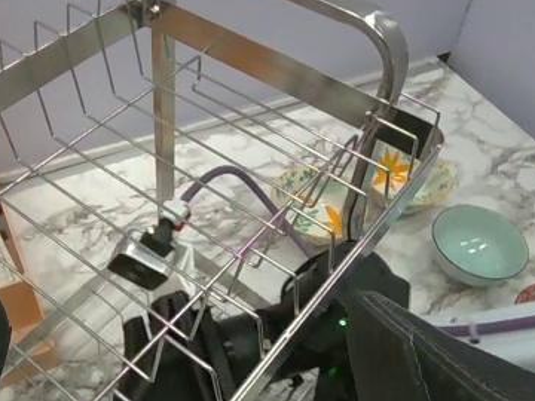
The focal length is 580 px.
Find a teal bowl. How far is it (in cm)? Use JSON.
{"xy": [482, 250], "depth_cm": 72.3}
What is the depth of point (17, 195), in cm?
79.9
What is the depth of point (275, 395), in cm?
62.4
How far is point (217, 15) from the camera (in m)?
0.794
